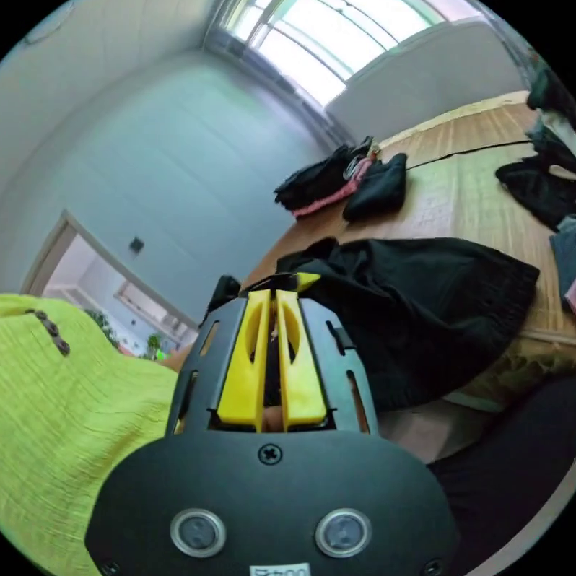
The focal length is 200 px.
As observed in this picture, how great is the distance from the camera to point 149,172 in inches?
61.26

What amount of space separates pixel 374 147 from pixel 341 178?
707mm

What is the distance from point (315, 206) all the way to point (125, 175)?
74.27 inches

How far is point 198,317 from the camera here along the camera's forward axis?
1826mm

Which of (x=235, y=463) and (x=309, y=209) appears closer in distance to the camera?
(x=235, y=463)

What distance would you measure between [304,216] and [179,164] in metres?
1.48

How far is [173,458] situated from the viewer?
1.46 inches

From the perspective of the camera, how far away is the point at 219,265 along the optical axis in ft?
6.41

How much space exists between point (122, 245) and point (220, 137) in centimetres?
160.1

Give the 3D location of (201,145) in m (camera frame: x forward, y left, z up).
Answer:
(1.798, 0.920, 1.597)

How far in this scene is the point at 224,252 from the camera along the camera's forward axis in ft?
6.48

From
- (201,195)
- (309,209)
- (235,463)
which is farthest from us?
(201,195)

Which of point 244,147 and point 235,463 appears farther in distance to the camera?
point 244,147

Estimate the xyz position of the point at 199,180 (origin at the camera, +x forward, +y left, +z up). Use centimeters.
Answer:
(181.9, 89.9, 113.1)

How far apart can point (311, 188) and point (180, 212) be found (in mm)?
1335

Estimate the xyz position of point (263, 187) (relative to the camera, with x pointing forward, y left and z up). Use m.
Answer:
(2.175, 0.266, 1.168)

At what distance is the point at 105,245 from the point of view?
54.30 inches

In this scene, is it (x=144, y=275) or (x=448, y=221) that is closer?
(x=448, y=221)

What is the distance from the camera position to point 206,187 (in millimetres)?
1861

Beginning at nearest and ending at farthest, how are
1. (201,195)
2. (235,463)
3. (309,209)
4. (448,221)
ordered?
(235,463)
(448,221)
(309,209)
(201,195)

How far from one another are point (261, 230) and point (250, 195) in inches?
16.37

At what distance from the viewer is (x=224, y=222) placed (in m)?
1.97

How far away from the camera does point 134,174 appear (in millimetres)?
1478
